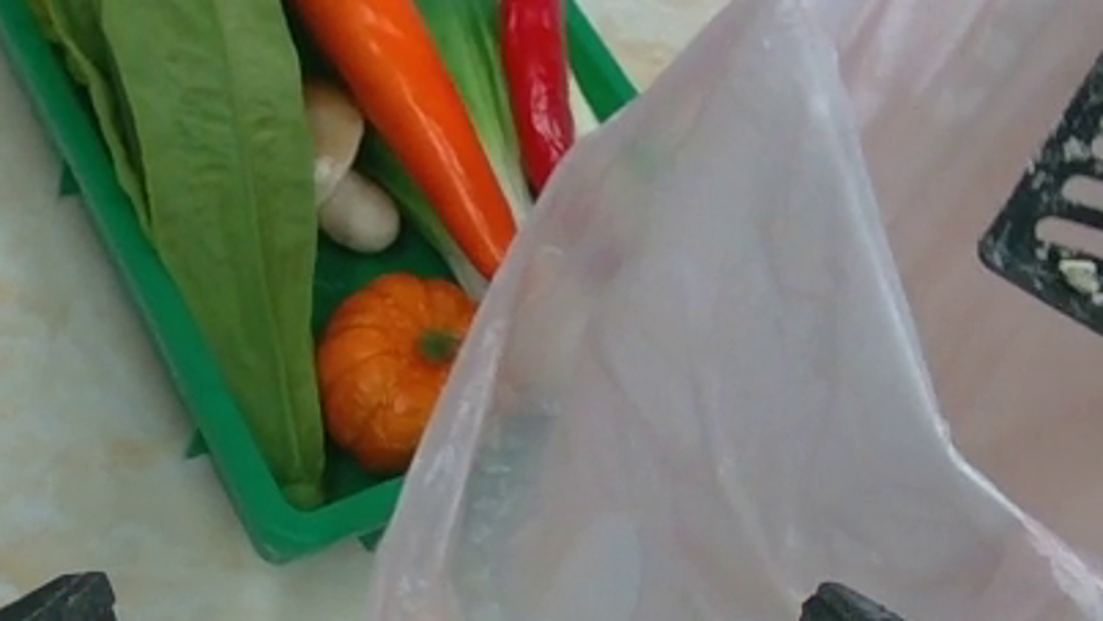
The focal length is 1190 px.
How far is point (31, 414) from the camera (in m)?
0.434
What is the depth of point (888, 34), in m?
0.265
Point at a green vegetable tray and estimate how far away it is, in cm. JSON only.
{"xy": [225, 439], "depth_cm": 38.8}
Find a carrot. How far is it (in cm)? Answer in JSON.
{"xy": [354, 6], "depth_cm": 44.2}
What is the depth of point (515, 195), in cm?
47.1
